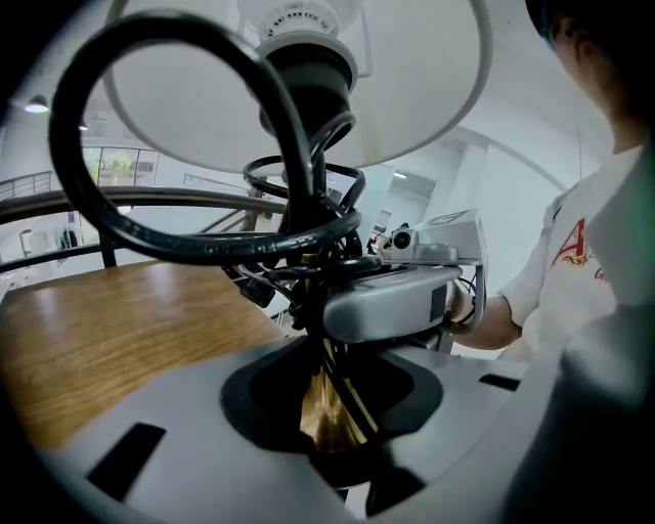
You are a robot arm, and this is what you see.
distance from the spot at pixel <207, 326> to the spot at pixel <209, 322>, in cm?
=> 1.7
The spot at pixel <206, 330>: less than 10 cm from camera?
=> no
What's the distance between the spot at pixel <251, 338> and the spot at pixel <243, 334>, in cm?
=> 2.8
i need the depth for the spot at pixel <243, 334>
Use cm.
=> 39.7
Would you say the spot at pixel <212, 309> is behind the spot at pixel <207, 326>, depth-wise, from the camera's view?
=> yes
I'd like the distance from the camera to the spot at pixel <257, 341>. Use cm.
=> 39.4
